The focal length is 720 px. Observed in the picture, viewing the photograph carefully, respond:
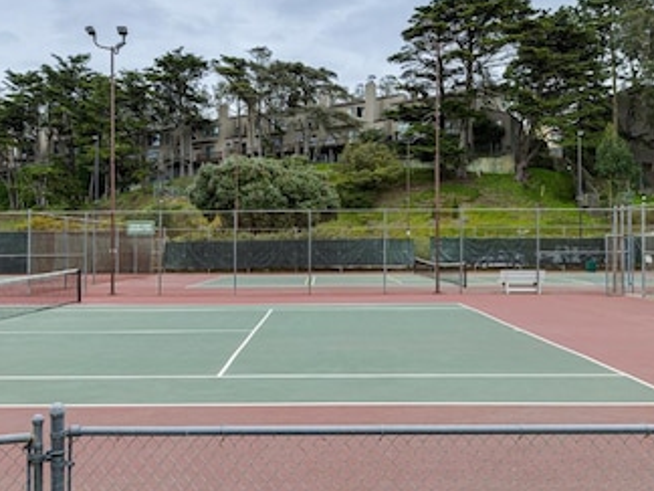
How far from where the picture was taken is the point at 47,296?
24.2 metres

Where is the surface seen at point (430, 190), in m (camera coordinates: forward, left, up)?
(68.92, -9.88, 5.18)

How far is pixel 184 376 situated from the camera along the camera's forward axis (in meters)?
9.80

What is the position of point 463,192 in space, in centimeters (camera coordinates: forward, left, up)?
(6802, -1278, 492)

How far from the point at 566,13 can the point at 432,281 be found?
4556 centimetres

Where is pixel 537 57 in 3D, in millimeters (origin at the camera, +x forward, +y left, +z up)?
(64451, -18721, 16677)

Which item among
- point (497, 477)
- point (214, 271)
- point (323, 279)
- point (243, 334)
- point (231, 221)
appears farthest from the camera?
point (231, 221)

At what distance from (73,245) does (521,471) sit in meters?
32.8

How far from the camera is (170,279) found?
34.4 metres

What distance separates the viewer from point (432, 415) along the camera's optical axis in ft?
24.1

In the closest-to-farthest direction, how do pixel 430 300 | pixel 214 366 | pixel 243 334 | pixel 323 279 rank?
pixel 214 366 → pixel 243 334 → pixel 430 300 → pixel 323 279

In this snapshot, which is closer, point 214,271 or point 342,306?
point 342,306

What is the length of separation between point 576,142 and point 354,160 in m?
20.4

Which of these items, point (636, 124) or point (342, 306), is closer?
point (342, 306)

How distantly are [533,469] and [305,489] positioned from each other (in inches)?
71.7

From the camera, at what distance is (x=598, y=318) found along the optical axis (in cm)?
1770

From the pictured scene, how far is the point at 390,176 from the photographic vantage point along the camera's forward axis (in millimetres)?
67925

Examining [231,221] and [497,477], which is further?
[231,221]

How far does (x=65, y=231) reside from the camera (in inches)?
1253

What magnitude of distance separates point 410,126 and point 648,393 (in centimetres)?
6224

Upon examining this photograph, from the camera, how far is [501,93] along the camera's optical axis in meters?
68.5

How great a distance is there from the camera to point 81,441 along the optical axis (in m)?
6.50

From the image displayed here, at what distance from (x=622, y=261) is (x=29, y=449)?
2603 centimetres
